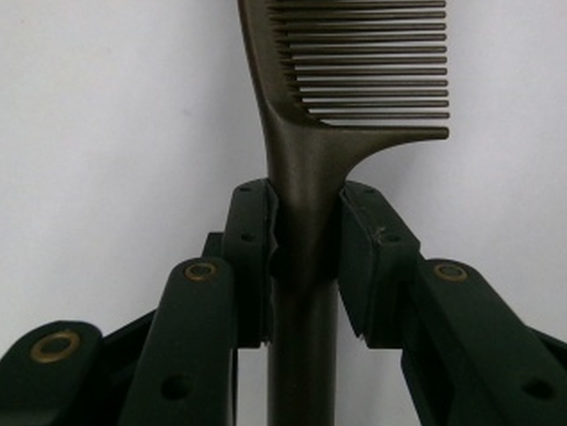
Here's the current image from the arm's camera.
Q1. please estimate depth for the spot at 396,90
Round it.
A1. 10 cm.

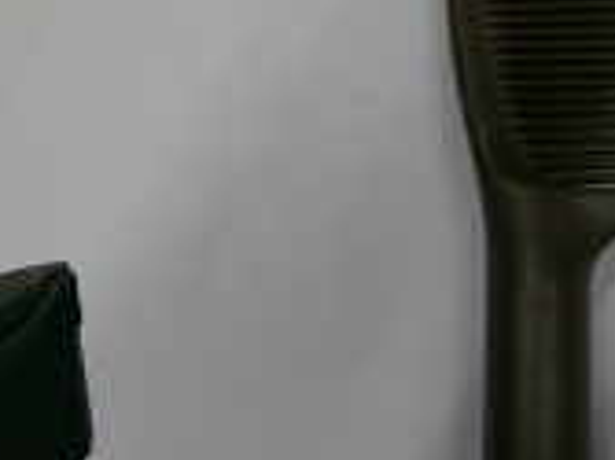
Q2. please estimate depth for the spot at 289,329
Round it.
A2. 16 cm.

